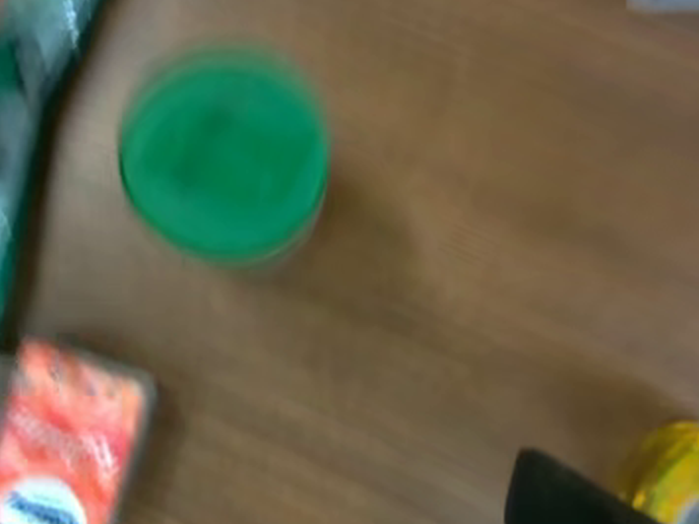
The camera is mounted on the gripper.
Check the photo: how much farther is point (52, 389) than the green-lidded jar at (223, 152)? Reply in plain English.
The depth of point (52, 389) minus the depth of the green-lidded jar at (223, 152) comes out to 4.8 centimeters.
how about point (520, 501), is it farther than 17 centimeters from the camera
nope
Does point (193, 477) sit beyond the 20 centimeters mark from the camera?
yep
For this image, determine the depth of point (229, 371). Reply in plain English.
Point (229, 371) lies at roughly 27.0 centimeters from the camera.
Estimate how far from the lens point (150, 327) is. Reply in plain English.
Relative to the camera, point (150, 327) sits at a depth of 26.7 centimeters.
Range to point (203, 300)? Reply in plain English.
From the viewpoint of this photo, point (203, 300) is 27.0 centimeters away.
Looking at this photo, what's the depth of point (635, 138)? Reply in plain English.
The distance from the camera to point (635, 138) is 29.0 centimeters.
